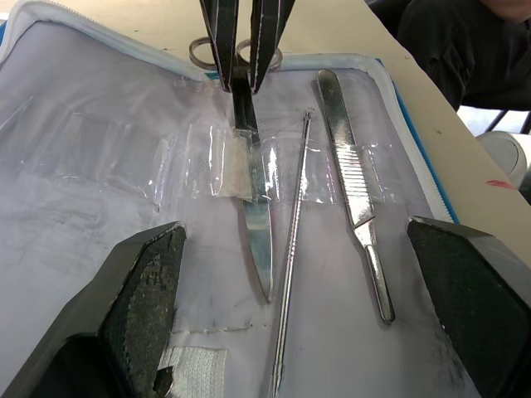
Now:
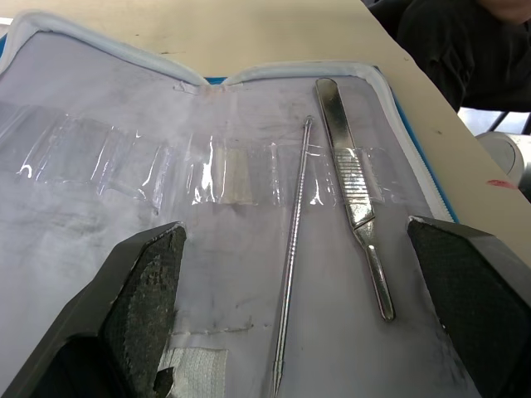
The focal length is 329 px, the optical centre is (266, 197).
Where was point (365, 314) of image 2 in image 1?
[364, 314]
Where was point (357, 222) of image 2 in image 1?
[357, 221]
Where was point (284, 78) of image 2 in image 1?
[285, 74]
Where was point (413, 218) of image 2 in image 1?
[413, 218]
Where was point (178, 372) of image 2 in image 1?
[178, 371]
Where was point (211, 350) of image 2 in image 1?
[210, 349]
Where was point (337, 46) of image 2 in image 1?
[338, 42]
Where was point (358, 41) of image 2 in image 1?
[360, 38]
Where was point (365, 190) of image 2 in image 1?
[365, 188]
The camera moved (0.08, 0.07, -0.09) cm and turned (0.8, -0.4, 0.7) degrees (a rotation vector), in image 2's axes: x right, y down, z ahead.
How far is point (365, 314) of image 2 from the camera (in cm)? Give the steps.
Match in image 1: (364, 314)
Lens distortion: small
Without the rotation = (364, 314) rotated by (-0.8, 0.4, -0.7) degrees = (368, 318)
Disparity in y = 318 - 314 = 4 px, too small to triangulate
Depth by eye ≈ 8.6 cm
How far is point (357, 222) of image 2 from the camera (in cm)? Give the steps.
Match in image 1: (357, 221)
Lens distortion: small
Without the rotation = (357, 221) rotated by (-0.8, 0.4, -0.7) degrees = (360, 225)
Disparity in x = 360 - 357 = 3 px, too small to triangulate
Depth by eye ≈ 10.6 cm
